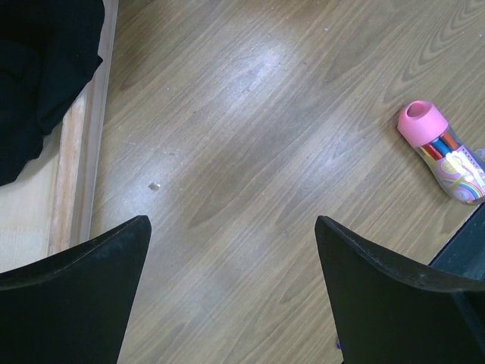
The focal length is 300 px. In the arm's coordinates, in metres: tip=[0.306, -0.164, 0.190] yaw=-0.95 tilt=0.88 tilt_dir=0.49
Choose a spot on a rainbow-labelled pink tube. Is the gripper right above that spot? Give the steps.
Rainbow-labelled pink tube: pixel (457, 168)
Going straight down, the gripper lands at: (214, 202)
Gap right in the picture ≈ 0.262 m
Gap up in the picture ≈ 0.035 m
Picture right, in the arm's axes = (cos(yaw), sin(yaw)) = (cos(-0.95), sin(-0.95)) = (0.582, -0.813)
Picture up, in the arm's axes = (-sin(yaw), cos(yaw)) = (0.813, 0.582)
Move = gap right * picture right + gap up * picture up = 0.262 * (0.582, -0.813) + 0.035 * (0.813, 0.582) = (0.181, -0.193) m
Goal = tip + move = (0.306, -0.164) + (0.181, -0.193) = (0.487, -0.357) m
Length of the move = sqrt(0.181^2 + (-0.193)^2) = 0.265 m
Lined up (within 0.02 m)? 0.265 >= 0.02, so no
